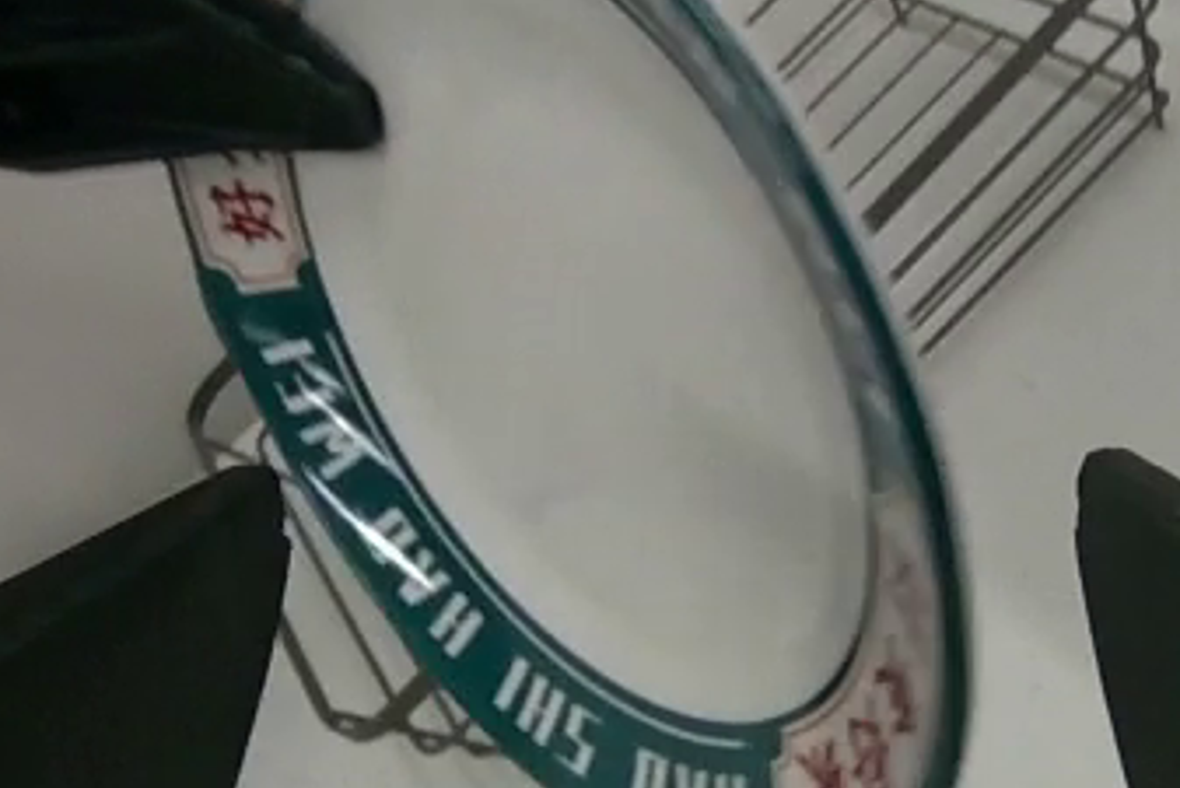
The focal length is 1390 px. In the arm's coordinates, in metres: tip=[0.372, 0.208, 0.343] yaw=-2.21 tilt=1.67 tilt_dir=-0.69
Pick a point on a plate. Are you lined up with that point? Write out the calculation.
Plate: at (568, 348)
Where the gripper would land if lowered vertically: (900, 731)
Gap right in the picture ≈ -0.048 m
Gap up in the picture ≈ 0.079 m
Picture right, in the arm's axes = (cos(yaw), sin(yaw)) = (cos(-2.21), sin(-2.21)) = (-0.597, -0.803)
Picture up, in the arm's axes = (-sin(yaw), cos(yaw)) = (0.803, -0.597)
Move = gap right × picture right + gap up × picture up = -0.048 × (-0.597, -0.803) + 0.079 × (0.803, -0.597) = (0.092, -0.009) m
New position = tip + move = (0.372, 0.208) + (0.092, -0.009) = (0.464, 0.199) m
Length of the move = √(0.092² + (-0.009)²) = 0.092 m
Lined up (within 0.02 m)? 0.092 ≥ 0.02, so no
